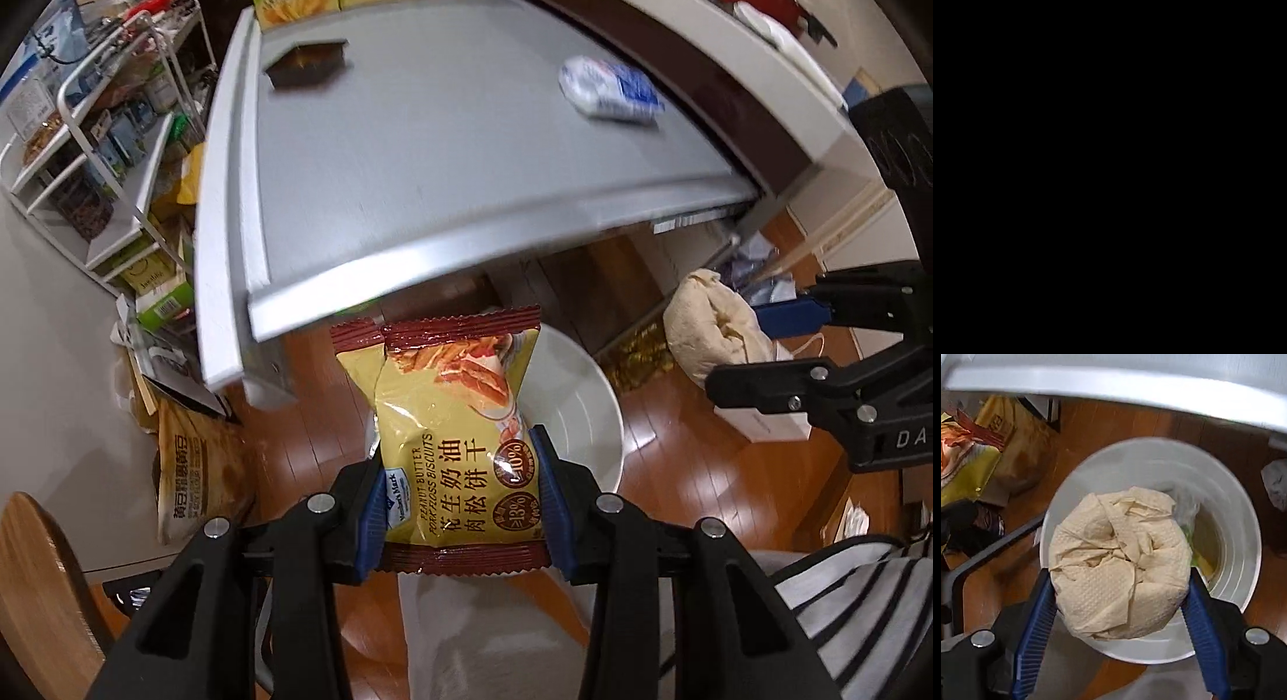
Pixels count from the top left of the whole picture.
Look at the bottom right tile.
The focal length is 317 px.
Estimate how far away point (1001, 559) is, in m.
1.024
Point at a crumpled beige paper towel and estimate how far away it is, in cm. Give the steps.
Position in the image: (1118, 562)
Endpoints: (1110, 492), (1132, 638)
Apparent span = sqrt((1132 - 1110)^2 + (638 - 492)^2) = 148 px
Real span: about 5.2 cm
Depth = focal length * real span / apparent span = 317 * 5.2 / 148 = 11.1 cm
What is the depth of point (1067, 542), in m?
0.111
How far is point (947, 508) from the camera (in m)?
0.148
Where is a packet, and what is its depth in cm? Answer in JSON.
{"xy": [951, 470], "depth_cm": 14.9}
